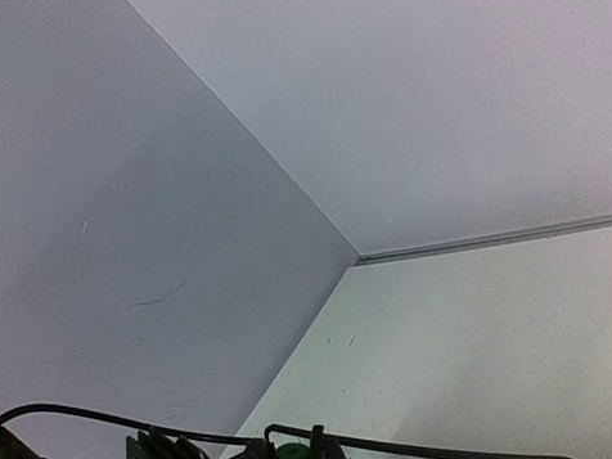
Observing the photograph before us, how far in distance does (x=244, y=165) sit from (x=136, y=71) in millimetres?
288

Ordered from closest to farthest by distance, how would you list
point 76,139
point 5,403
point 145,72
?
point 5,403, point 76,139, point 145,72

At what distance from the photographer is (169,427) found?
0.711 m

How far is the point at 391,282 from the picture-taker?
807 millimetres

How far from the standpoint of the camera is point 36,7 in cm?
67.0

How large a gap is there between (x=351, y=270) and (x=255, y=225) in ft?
0.771

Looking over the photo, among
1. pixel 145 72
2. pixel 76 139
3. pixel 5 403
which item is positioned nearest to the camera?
pixel 5 403

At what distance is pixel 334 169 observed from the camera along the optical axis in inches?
32.81

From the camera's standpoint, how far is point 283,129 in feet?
2.725

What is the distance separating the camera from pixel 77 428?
0.624 metres

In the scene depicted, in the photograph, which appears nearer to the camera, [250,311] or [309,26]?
[309,26]

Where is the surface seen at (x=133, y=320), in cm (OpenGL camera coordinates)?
(-29.8, -15.8, -71.6)

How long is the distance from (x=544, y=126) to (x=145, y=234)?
0.655 meters

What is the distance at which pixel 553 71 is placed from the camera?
44.9 centimetres

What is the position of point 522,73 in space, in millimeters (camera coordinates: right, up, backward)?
(266, 190, -478)

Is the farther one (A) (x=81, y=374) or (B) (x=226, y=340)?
(B) (x=226, y=340)

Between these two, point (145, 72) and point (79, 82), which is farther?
point (145, 72)

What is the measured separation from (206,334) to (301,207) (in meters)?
0.337

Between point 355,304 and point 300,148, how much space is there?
12.46 inches

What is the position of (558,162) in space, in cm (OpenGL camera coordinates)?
(34.4, 9.1, -53.3)

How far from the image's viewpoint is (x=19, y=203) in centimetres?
63.1

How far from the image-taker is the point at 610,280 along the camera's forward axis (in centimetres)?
44.8

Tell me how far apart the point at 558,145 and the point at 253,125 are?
57.6cm
